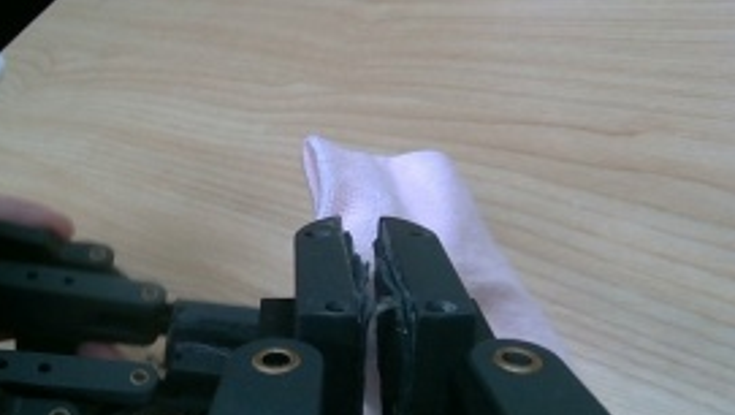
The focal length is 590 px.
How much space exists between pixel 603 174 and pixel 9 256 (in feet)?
0.620

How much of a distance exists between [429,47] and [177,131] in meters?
0.133

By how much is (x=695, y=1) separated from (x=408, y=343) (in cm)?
22.0

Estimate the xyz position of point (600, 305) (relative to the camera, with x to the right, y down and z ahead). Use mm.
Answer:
(66, 28, 174)

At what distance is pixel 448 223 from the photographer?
17.8 cm

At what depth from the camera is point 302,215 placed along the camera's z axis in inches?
9.22

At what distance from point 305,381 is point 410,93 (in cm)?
20.4

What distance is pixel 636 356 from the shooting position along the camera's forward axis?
0.162m

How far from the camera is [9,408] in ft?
0.375

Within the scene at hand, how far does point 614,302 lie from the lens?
0.569ft

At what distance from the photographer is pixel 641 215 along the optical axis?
18.8 centimetres

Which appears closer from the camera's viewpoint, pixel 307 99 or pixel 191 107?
pixel 307 99

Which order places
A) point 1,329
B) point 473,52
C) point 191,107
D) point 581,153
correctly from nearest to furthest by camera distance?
point 1,329
point 581,153
point 473,52
point 191,107

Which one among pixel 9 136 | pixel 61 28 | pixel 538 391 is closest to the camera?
pixel 538 391

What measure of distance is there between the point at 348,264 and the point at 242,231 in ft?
0.506

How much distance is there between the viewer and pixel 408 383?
0.079 meters

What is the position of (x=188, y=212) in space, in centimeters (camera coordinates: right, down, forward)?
(-8.0, 0.2, 25.7)

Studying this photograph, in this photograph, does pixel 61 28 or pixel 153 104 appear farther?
pixel 61 28

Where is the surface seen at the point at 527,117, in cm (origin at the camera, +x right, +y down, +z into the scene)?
(5.9, -3.3, 22.8)

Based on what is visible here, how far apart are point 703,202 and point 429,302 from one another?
0.139 metres

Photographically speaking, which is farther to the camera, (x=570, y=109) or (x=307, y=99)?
(x=307, y=99)

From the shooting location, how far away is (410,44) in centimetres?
27.9

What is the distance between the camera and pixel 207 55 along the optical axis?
13.29 inches
